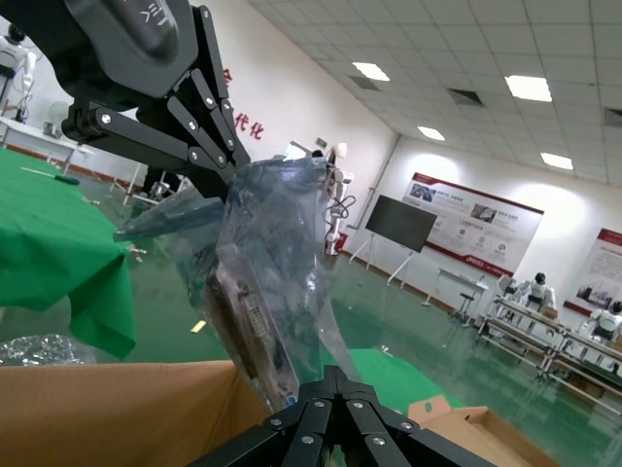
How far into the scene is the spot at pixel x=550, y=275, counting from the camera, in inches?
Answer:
280.3 inches
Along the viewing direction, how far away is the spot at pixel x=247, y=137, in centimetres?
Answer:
730.8 centimetres
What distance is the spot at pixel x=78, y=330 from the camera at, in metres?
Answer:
1.238 metres
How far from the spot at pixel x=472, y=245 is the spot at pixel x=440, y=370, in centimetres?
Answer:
458.9 centimetres
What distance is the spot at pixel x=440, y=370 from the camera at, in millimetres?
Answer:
3955 millimetres
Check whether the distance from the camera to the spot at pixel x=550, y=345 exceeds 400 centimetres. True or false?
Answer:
true
